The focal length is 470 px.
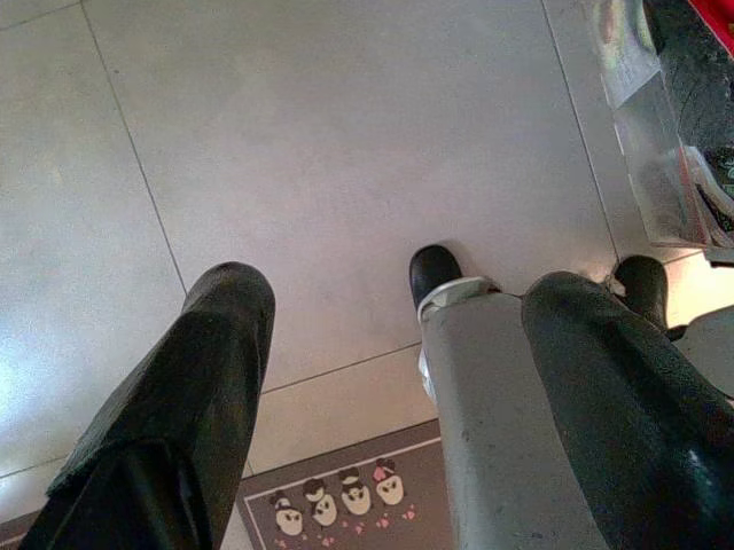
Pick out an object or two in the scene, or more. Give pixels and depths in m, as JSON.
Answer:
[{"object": "patterned mat", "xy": [345, 494], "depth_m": 0.667}]

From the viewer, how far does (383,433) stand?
2.153ft

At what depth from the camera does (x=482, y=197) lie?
615mm

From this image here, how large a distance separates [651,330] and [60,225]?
72.9cm

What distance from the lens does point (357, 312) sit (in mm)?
636

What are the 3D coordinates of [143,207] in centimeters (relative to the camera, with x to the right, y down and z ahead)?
(-30.5, -8.5, 62.6)

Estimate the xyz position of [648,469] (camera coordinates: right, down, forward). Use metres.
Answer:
(0.037, 0.027, 0.062)

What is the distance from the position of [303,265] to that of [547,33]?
0.434 metres

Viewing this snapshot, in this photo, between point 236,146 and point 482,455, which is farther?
point 236,146

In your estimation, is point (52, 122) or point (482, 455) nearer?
point (482, 455)

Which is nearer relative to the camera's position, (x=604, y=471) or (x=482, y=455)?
(x=604, y=471)

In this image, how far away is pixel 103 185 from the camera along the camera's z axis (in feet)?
2.048

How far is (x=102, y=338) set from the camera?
645 mm

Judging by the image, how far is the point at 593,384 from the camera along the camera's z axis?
0.247 ft

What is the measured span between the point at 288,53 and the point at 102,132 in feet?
0.881

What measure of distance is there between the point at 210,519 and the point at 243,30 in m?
0.656

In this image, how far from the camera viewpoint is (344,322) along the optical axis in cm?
63.8

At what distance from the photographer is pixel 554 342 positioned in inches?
3.56
